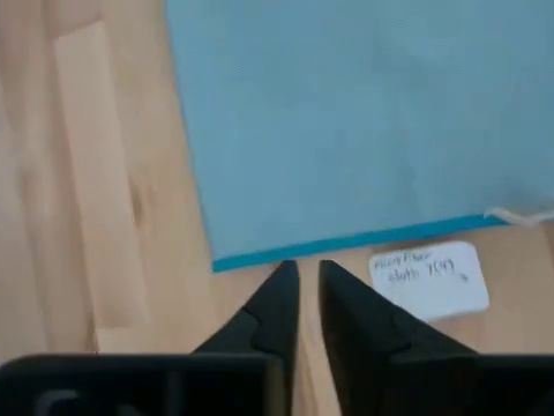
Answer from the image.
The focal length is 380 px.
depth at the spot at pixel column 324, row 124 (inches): 7.5
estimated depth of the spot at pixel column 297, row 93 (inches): 7.7
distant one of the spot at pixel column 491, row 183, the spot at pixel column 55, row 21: spot at pixel column 55, row 21
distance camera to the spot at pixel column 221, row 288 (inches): 8.5
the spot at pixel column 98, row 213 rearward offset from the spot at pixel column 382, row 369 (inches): 6.9
